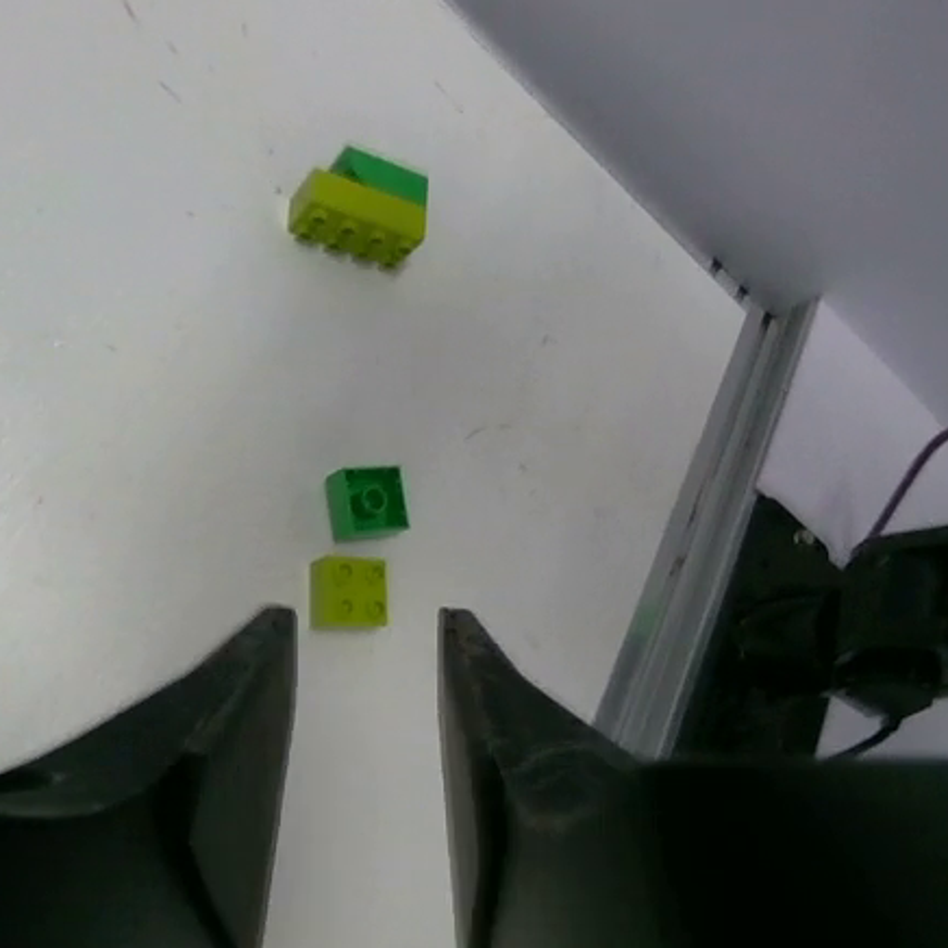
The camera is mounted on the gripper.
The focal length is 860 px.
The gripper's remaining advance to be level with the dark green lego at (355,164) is 33.0 cm.
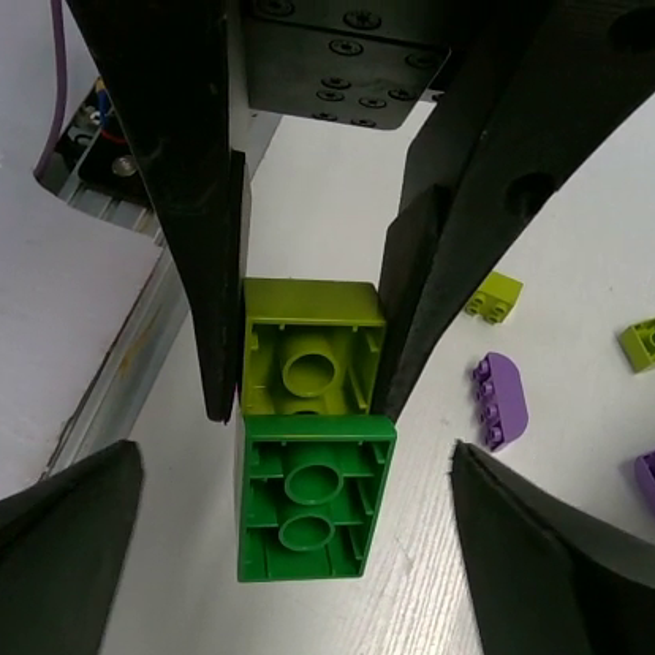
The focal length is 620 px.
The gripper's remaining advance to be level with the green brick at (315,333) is 1.8 cm.
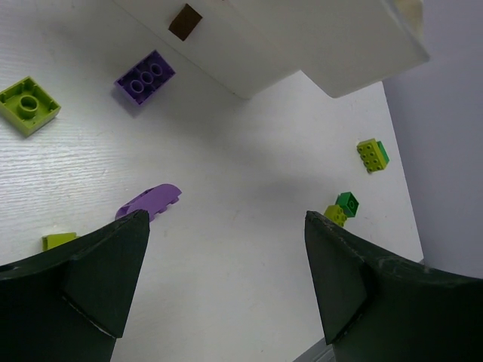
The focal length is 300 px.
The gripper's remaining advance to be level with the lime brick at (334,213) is 18.5 cm.
